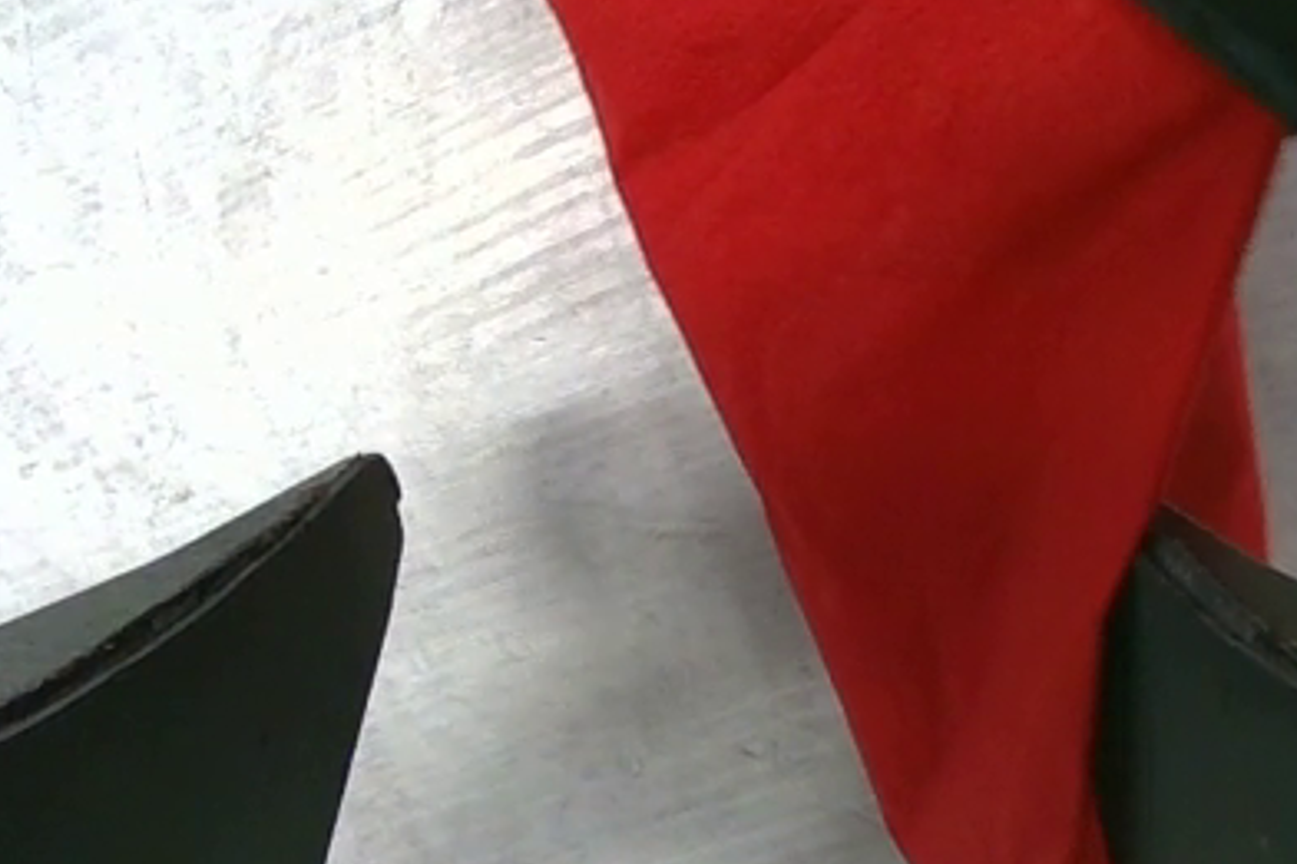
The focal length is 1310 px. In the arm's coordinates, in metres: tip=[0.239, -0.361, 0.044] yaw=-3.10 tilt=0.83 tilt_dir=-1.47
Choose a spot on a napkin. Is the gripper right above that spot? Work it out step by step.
Napkin: at (944, 200)
Where the gripper would land: (749, 446)
Gap right in the image ≈ 0.022 m
Gap up in the image ≈ 0.031 m
Image right, in the arm's axes = (cos(yaw), sin(yaw)) = (cos(-3.10), sin(-3.10)) = (-0.999, -0.042)
Image up, in the arm's axes = (-sin(yaw), cos(yaw)) = (0.042, -0.999)
Move = gap right * image right + gap up * image up = 0.022 * (-0.999, -0.042) + 0.031 * (0.042, -0.999) = (-0.021, -0.032) m
New position = tip + move = (0.239, -0.361) + (-0.021, -0.032) = (0.218, -0.393) m
Distance to move = sqrt((-0.021)^2 + (-0.032)^2) = 0.038 m
Lined up (within 0.02 m)? 0.038 >= 0.02, so no
